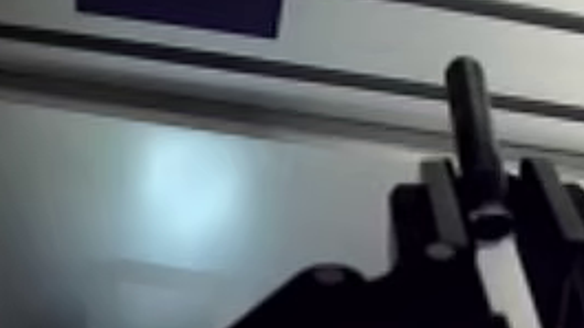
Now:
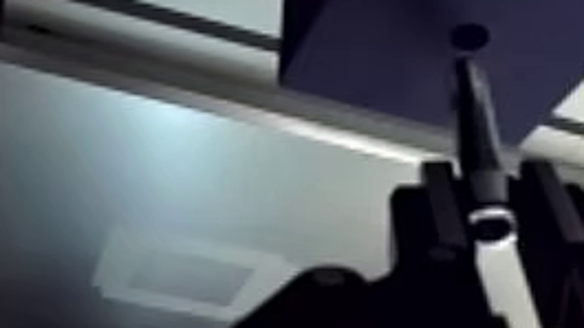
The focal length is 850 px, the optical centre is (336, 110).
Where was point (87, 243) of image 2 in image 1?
[70, 287]
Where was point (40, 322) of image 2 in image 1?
out of view
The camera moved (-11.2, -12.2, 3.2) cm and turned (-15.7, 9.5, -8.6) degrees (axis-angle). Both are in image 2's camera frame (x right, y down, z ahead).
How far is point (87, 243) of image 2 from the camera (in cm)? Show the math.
Match in image 1: (70, 287)
Lens distortion: too large to triangulate
Estimated depth ≈ 42.2 cm
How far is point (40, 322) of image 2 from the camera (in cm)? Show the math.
Match in image 1: out of view, so can't triangulate
Estimated depth ≈ 51.4 cm
